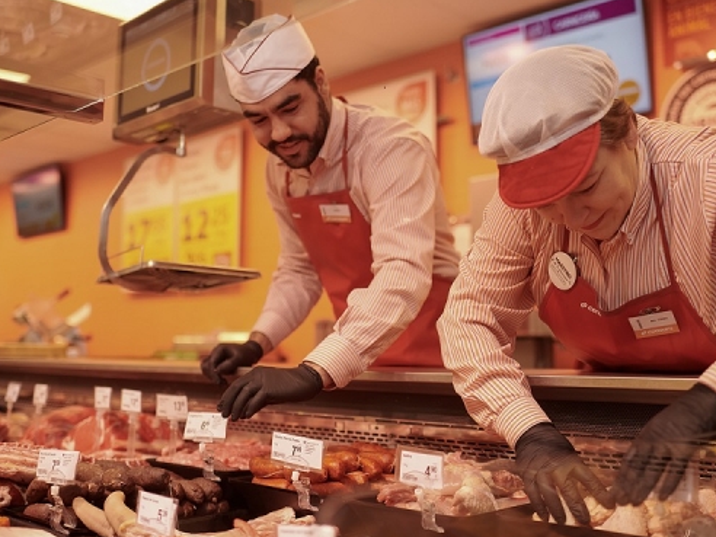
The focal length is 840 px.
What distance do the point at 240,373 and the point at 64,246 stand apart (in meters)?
8.59

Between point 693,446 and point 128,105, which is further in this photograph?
point 128,105

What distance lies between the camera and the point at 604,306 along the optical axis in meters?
2.08

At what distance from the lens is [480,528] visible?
1.68 metres

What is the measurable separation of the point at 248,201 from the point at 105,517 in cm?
616

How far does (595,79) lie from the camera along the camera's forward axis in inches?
68.8

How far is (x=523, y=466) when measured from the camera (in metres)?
1.76

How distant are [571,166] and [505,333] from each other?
27.1 inches

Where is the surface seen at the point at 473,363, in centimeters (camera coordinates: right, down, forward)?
(29, 23, 209)

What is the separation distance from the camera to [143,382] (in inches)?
144

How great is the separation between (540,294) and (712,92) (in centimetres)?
343

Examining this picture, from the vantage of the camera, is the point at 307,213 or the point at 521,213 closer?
the point at 521,213

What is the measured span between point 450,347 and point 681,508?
844 millimetres

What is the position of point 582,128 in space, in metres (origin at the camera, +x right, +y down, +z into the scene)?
(0.46, -0.29, 1.71)

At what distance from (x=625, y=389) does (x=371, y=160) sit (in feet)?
4.54

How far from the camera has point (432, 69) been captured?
21.9 ft

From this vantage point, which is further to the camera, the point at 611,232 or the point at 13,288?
the point at 13,288

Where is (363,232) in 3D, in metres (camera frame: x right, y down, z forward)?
(0.02, -0.14, 3.16)

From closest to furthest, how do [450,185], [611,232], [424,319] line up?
[611,232], [424,319], [450,185]

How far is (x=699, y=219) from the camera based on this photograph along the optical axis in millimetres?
1888

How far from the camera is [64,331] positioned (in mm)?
7847

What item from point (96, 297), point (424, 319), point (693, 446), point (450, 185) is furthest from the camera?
point (96, 297)

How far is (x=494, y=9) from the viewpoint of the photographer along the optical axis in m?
5.96
